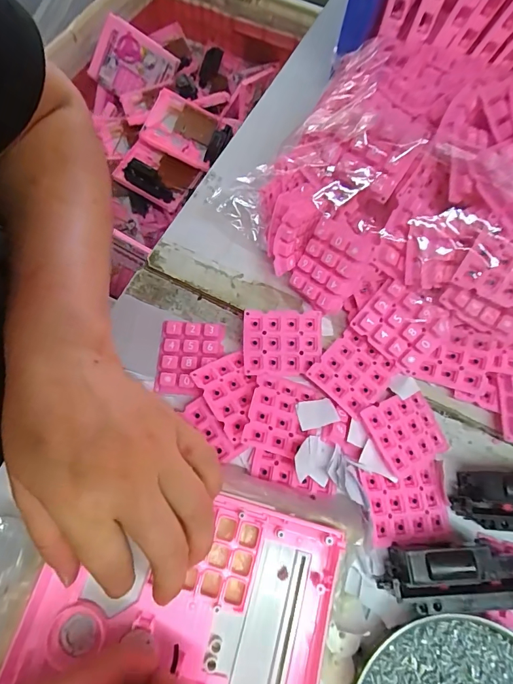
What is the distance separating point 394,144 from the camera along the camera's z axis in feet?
0.84

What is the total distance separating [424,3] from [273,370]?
0.32 meters

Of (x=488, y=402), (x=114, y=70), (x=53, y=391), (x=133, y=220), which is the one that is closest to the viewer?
(x=53, y=391)

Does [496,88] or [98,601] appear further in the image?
[496,88]

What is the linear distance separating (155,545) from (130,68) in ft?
3.19

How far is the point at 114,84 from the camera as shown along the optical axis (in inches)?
34.42

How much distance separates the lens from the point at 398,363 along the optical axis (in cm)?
29.3

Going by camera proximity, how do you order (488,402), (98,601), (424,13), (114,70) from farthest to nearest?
(114,70), (424,13), (488,402), (98,601)

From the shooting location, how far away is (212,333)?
0.31 meters

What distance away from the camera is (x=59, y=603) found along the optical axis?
8.82 inches

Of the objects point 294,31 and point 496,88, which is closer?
point 496,88

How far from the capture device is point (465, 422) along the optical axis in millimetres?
297

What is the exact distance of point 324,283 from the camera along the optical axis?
290 millimetres

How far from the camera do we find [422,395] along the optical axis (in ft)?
0.96

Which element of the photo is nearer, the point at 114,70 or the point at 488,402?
the point at 488,402

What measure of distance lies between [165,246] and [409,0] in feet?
0.94

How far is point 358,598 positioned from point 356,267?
8.59 inches

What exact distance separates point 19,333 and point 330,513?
212 millimetres

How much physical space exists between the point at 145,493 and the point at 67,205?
19.6cm

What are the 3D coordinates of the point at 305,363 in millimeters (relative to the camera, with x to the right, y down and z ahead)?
(38, 16, 298)

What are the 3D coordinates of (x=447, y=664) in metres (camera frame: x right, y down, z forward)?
(0.118, 0.199, 0.242)

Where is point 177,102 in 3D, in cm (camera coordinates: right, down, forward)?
(-15.5, -46.9, 76.9)

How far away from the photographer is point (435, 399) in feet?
0.98
